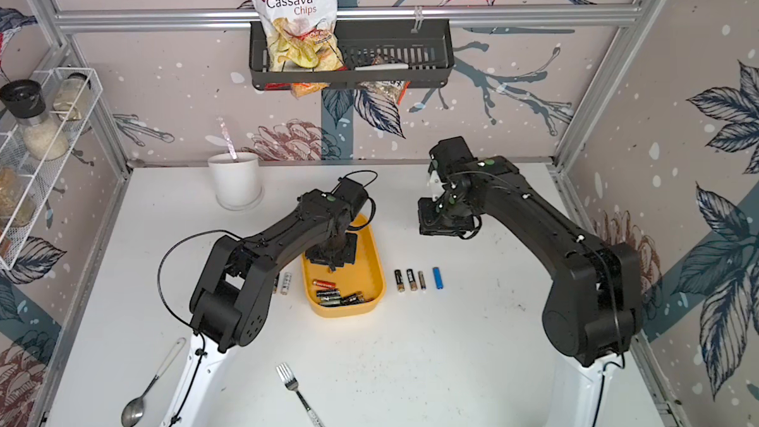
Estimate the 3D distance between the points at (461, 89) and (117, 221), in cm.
90.2
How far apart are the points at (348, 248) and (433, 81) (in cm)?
38.2
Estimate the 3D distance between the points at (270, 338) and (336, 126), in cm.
57.6
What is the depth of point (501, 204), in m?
0.650
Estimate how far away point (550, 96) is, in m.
1.164
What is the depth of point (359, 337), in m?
0.935
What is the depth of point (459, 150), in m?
0.777
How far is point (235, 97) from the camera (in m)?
1.128
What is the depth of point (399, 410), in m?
0.835
